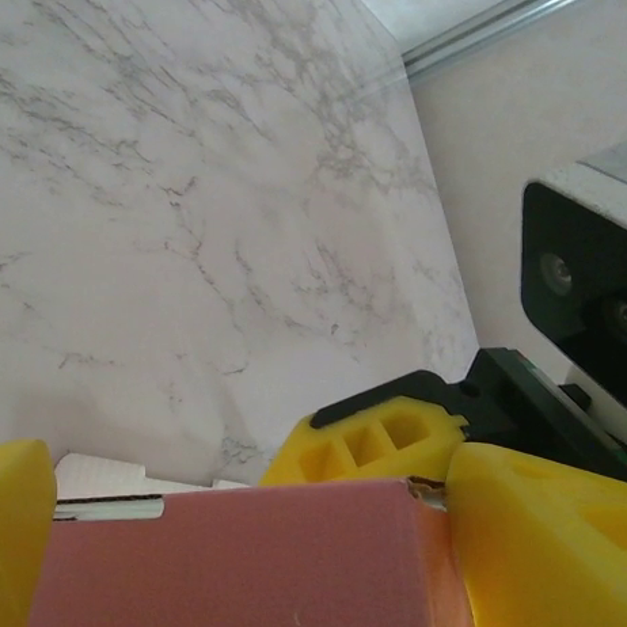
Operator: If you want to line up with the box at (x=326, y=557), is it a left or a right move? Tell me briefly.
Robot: To reach the box at (x=326, y=557), the hand has to go right.
